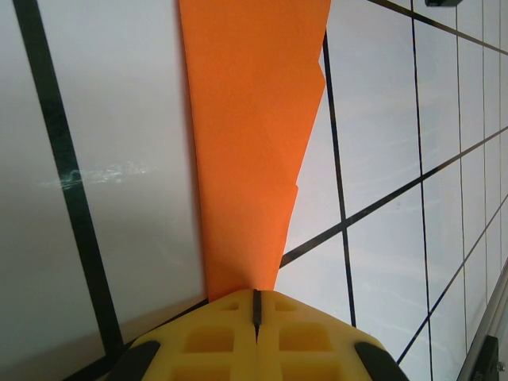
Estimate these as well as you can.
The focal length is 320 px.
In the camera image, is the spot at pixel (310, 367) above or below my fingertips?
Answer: The spot at pixel (310, 367) appears below the fingertips in the camera image.
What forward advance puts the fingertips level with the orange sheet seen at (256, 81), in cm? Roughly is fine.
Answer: 3 centimetres along the approach axis.
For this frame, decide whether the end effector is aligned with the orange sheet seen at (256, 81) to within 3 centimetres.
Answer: no
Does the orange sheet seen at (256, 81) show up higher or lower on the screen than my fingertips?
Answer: In the picture, the orange sheet seen at (256, 81) appears higher than the fingertips.
